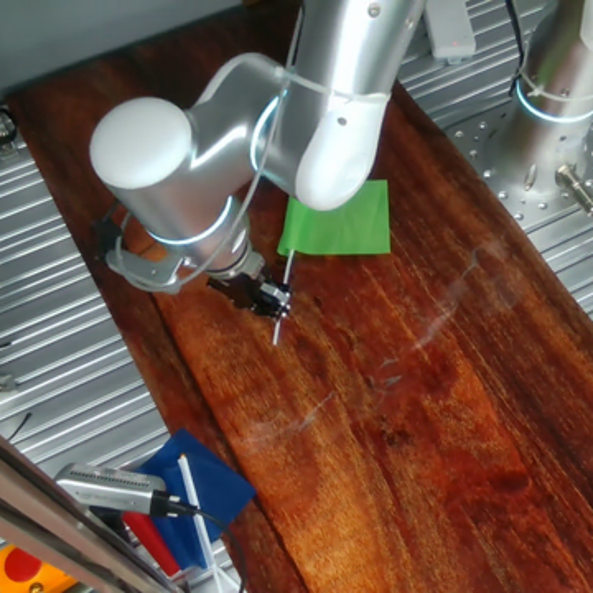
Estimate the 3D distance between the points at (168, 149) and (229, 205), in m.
0.139
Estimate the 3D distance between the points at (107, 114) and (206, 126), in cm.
8.5
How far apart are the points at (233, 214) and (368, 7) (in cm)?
27.6
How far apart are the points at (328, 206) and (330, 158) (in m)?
0.058
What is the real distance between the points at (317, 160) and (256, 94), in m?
0.092
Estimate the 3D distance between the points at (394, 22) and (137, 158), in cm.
24.7
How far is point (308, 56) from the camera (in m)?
0.660
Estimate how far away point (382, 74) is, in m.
0.664
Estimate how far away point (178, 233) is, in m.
0.761
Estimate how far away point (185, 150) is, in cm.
68.0
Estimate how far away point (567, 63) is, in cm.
98.7
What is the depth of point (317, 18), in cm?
64.4
